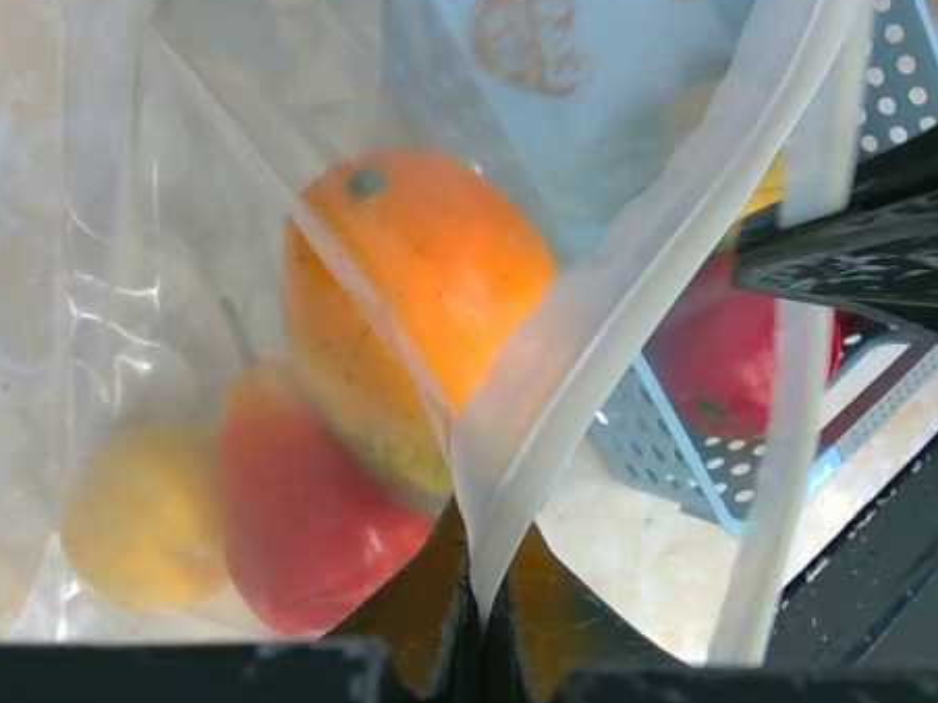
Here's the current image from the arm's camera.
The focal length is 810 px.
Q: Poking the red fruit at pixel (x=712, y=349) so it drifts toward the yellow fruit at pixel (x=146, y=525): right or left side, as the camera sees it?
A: right
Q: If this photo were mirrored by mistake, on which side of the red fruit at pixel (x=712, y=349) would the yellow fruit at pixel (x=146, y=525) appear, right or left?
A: right
